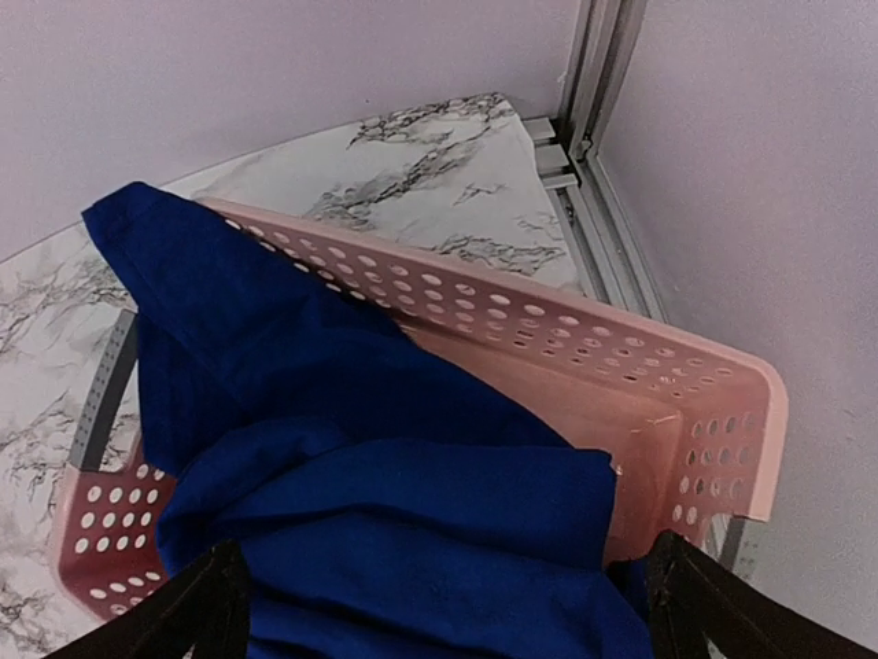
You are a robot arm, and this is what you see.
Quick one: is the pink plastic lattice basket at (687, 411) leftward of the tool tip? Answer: no
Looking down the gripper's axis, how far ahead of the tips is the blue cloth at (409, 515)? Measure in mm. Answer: approximately 67mm
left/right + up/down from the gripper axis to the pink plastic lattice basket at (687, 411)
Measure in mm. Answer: right by 133mm, down by 49mm
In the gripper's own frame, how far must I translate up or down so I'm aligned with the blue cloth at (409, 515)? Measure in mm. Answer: down by 55mm
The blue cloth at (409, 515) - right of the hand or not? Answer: no
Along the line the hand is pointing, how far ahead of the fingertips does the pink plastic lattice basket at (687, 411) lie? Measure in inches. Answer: approximately 4.9in
